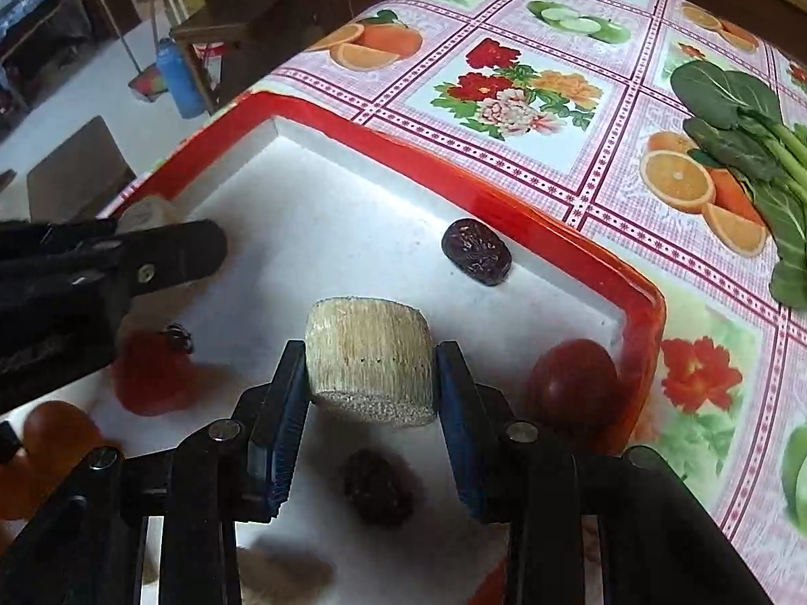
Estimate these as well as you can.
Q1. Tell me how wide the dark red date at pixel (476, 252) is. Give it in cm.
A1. about 1.9 cm

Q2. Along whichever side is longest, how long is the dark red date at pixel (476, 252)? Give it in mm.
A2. about 28 mm

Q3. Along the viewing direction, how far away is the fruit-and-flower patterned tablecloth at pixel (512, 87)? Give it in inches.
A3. about 8.7 in

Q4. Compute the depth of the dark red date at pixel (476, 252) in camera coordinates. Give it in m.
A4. about 0.143 m

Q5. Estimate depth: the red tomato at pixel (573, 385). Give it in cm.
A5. about 10.1 cm

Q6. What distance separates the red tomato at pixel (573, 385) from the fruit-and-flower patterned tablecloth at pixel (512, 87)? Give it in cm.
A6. about 18.0 cm

